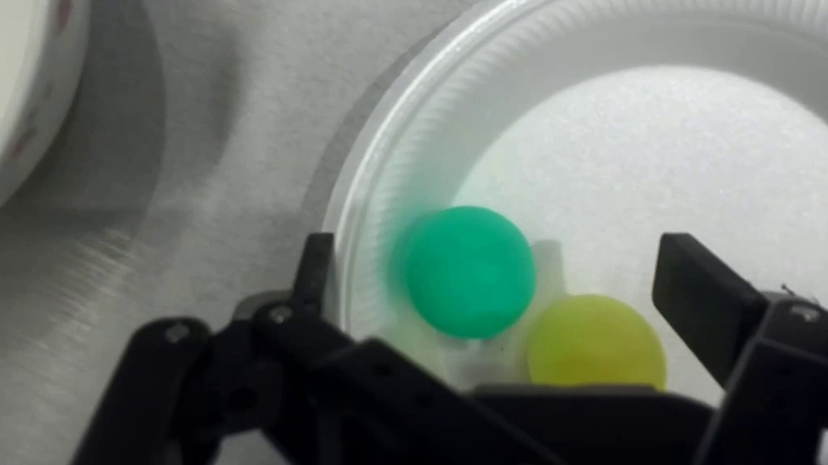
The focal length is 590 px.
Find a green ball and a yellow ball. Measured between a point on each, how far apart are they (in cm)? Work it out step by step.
Green ball: pixel (470, 272), depth ≈ 18.0 cm
Yellow ball: pixel (596, 341), depth ≈ 18.4 cm
Offset across the image ≈ 4.5 cm
Depth offset = 18.4 − 18.0 = 0.4 cm
Straight-line distance = √(offset across the image² + depth offset²) = √(4.5² + 0.4²) = 4.5 cm
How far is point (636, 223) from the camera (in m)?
0.205
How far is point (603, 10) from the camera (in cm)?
18.2
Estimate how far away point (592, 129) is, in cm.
20.3
